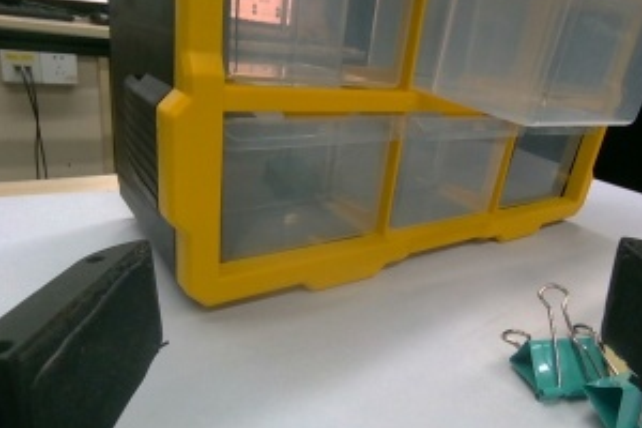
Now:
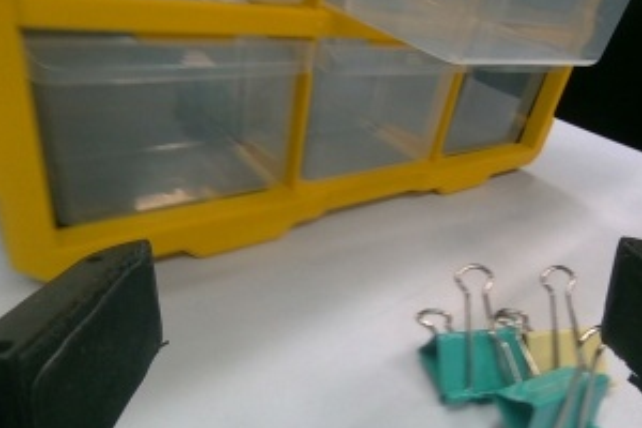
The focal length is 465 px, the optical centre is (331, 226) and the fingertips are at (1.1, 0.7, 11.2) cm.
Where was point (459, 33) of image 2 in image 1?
[517, 103]
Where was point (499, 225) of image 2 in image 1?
[556, 266]
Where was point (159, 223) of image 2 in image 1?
[285, 261]
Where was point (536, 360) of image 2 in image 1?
[612, 363]
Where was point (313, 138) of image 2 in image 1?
[397, 193]
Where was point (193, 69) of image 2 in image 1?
[323, 138]
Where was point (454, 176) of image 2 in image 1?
[510, 226]
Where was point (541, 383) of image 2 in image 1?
[623, 377]
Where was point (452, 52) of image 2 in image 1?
[518, 117]
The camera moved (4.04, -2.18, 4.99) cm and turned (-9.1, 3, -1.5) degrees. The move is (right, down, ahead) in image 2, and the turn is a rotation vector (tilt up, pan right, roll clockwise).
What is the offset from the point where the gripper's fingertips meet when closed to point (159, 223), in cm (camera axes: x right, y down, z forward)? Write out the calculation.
Match in image 1: (285, 261)
Lens distortion: small
Without the rotation = (285, 261) rotated by (9.1, -3, 1.5) degrees = (260, 185)
Parallax in x = 260 − 159 = 101 px
Pixels from centre = 260 − 331 = -71 px
Depth = (focal length × move right − pixels from centre × move ahead) ÷ parallax = (465 × 4.04 − (-71) × 4.99) ÷ 101 = (1878.6 − (-354.29)) ÷ 101 = 2232.89 ÷ 101 = 22.1 cm
Right of the camera = (x − centre x) × depth ÷ focal length = (159 − 331) × 22.1 ÷ 465 = -8.2 cm
Down from the camera = (y − centre y) × depth ÷ focal length = (223 − 226) × 22.1 ÷ 465 = -0.1 cm
From the fingertips = (right, down, depth) − fingertips = (-8.2, -0.1, 22.1) − (1.1, 0.7, 11.2) = (-9.3, -0.8, 10.9) cm
If I closed now, would that point be between the fingertips? no
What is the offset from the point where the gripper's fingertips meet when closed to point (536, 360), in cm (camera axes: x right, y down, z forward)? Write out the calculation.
Match in image 1: (612, 363)
Lens distortion: small
Without the rotation = (612, 363) rotated by (9.1, -3, 1.5) degrees = (569, 289)
Parallax in y = 289 − 360 = -71 px
Pixels from centre = 289 − 226 = 63 px
Depth = (focal length × move down − pixels from centre × move ahead) ÷ parallax = (465 × (-2.18) − 63 × 4.99) ÷ (-71) = (-1013.7 − 314.37) ÷ (-71) = -1328.07 ÷ (-71) = 18.7 cm
Right of the camera = (x − centre x) × depth ÷ focal length = (536 − 331) × 18.7 ÷ 465 = 8.2 cm
Down from the camera = (y − centre y) × depth ÷ focal length = (360 − 226) × 18.7 ÷ 465 = 5.4 cm
From the fingertips = (right, down, depth) − fingertips = (8.2, 5.4, 18.7) − (1.1, 0.7, 11.2) = (7.1, 4.7, 7.5) cm
If I closed now, would that point be between the fingertips? no
